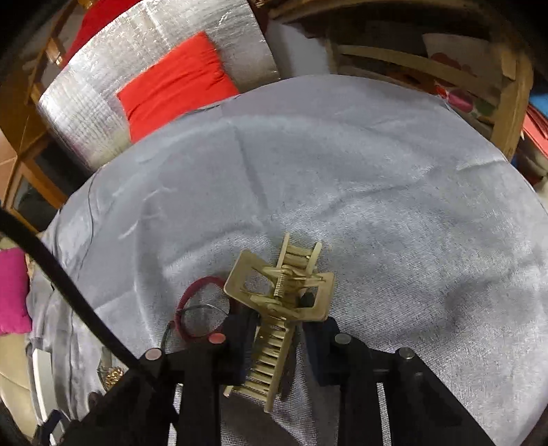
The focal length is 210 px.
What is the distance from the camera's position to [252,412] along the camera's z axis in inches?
3.75

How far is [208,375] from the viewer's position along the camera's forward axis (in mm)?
55

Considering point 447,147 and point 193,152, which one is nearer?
point 447,147

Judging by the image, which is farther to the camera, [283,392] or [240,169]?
[240,169]

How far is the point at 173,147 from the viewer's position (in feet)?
1.56

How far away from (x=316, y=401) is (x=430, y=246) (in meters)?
0.13

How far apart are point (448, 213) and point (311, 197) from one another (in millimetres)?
125

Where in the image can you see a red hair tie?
[190,303]

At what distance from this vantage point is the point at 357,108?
0.27 metres

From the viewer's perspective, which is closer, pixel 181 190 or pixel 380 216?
pixel 380 216

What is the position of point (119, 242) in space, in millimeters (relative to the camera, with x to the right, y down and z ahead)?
(-281, 29, 312)

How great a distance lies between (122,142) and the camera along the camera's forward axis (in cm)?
74.5

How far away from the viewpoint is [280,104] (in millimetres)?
362

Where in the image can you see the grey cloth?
(377, 193)

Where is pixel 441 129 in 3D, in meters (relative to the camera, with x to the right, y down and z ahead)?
(0.217, -0.129, 0.194)

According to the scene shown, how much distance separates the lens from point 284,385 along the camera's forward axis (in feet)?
0.34

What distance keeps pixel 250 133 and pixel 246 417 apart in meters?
0.35

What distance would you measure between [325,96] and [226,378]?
0.41 m

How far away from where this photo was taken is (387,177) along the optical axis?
0.569ft
